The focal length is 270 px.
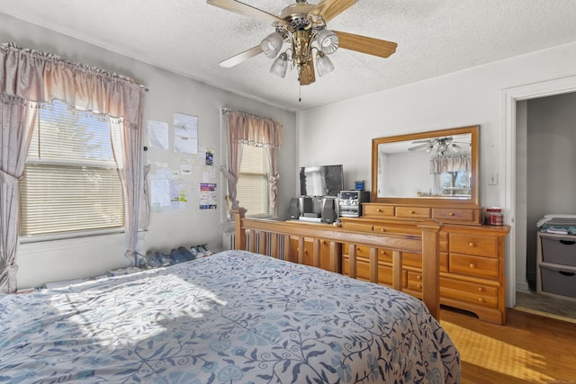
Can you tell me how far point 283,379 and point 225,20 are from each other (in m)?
2.24

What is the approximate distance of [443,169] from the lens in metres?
3.07

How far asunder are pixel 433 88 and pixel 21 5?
12.2 feet

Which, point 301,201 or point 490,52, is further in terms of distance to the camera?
point 301,201

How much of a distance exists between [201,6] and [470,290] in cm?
325

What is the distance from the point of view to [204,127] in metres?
3.17

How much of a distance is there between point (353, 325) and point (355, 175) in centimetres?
302

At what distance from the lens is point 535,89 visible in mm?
2566

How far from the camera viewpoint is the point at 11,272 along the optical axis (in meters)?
1.92

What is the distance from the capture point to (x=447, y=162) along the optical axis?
9.98 feet

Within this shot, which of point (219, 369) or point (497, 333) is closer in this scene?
point (219, 369)

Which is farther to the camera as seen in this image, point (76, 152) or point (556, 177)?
point (556, 177)

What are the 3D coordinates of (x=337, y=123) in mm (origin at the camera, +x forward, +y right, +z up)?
(3998, 728, 997)

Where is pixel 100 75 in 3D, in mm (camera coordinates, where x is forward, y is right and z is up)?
(2324, -1590, 984)

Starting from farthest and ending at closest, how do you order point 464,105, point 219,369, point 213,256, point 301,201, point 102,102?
point 301,201 > point 464,105 > point 102,102 > point 213,256 > point 219,369

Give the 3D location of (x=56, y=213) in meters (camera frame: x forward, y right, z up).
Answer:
(2.19, -1.85, -0.17)

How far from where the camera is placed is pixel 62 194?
222 centimetres

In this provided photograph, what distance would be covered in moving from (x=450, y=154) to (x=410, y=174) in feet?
1.53

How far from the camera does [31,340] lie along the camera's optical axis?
2.93ft

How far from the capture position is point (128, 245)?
8.20 feet

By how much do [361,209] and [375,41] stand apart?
216cm

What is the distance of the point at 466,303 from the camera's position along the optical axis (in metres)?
2.58

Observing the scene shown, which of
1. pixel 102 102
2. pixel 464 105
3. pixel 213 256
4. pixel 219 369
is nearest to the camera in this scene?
pixel 219 369
